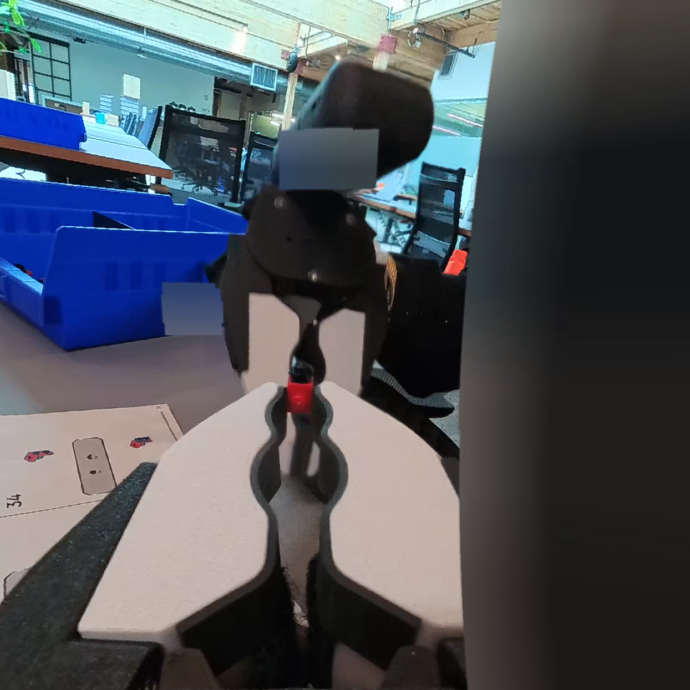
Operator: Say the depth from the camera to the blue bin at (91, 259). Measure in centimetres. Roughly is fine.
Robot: The blue bin at (91, 259) sits about 34 centimeters away.
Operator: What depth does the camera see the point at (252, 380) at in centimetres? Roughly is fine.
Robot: Roughly 22 centimeters.
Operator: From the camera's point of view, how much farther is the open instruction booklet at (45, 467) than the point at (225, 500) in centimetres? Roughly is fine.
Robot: The open instruction booklet at (45, 467) sits 15 centimeters further back.
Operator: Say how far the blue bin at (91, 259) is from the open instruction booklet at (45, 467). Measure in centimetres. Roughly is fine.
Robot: 18 centimeters or so.
